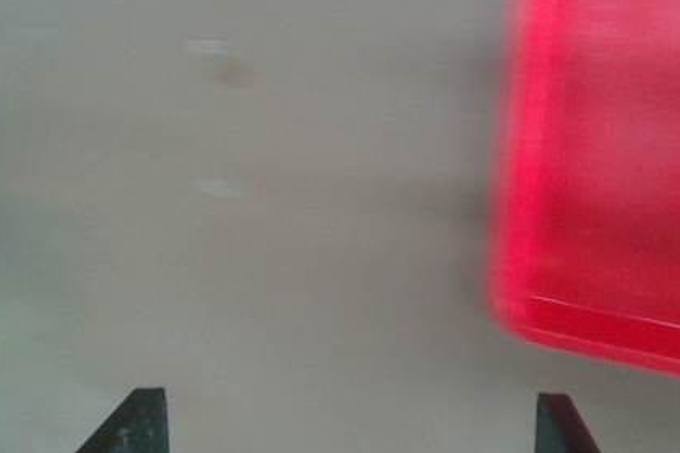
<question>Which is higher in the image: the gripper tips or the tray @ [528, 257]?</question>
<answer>The tray @ [528, 257].</answer>
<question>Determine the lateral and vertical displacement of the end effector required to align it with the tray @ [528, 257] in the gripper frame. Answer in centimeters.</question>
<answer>11.4 cm to the right; 4.1 cm down.</answer>
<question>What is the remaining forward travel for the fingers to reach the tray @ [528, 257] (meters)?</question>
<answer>0.326 m.</answer>
